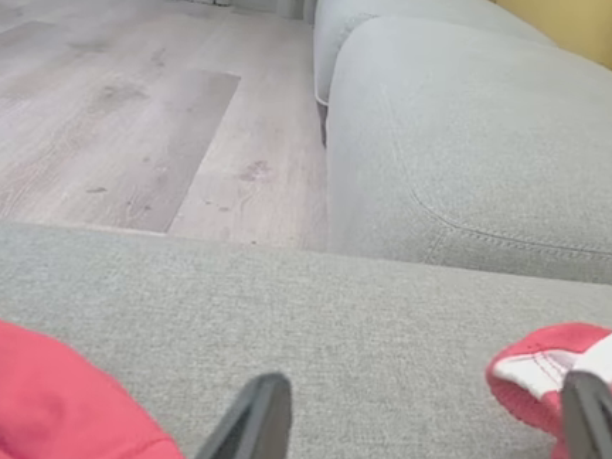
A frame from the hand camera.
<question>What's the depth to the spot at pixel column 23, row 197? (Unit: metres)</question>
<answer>Around 1.251 m.</answer>
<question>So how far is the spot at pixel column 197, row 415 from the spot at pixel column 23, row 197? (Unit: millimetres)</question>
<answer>Approximately 1122 mm.</answer>
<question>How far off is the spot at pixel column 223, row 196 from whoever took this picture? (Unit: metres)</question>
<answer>Its depth is about 1.378 m.</answer>
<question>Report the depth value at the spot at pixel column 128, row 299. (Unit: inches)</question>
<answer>11.2 in from the camera.</answer>
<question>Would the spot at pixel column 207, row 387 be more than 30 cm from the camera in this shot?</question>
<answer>no</answer>
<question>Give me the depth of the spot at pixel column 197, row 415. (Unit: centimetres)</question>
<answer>I'd estimate 21.7 cm.</answer>
